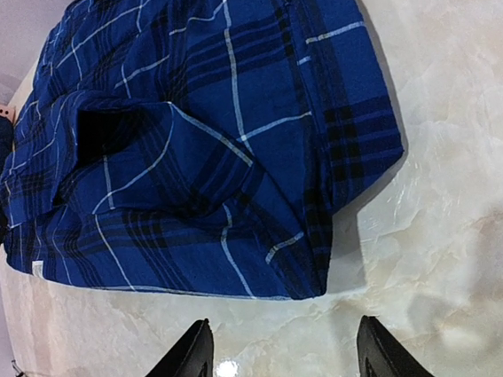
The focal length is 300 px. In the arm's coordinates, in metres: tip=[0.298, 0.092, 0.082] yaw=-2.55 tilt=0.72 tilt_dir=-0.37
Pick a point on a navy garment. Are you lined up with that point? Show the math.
Navy garment: at (206, 113)
Where the gripper would land if it went straight down: (344, 289)
Error right in the picture ≈ -0.077 m
Error up in the picture ≈ 0.107 m
Picture right, in the arm's axes = (cos(yaw), sin(yaw)) = (cos(-2.55), sin(-2.55)) = (-0.830, -0.558)
Picture up, in the arm's axes = (-sin(yaw), cos(yaw)) = (0.558, -0.830)
Move = error right * picture right + error up * picture up = -0.077 * (-0.830, -0.558) + 0.107 * (0.558, -0.830) = (0.124, -0.046) m
New position = tip + move = (0.298, 0.092) + (0.124, -0.046) = (0.422, 0.046) m
Length of the move = sqrt(0.124^2 + (-0.046)^2) = 0.132 m
Lined up (within 0.02 m)? 0.132 >= 0.02, so no
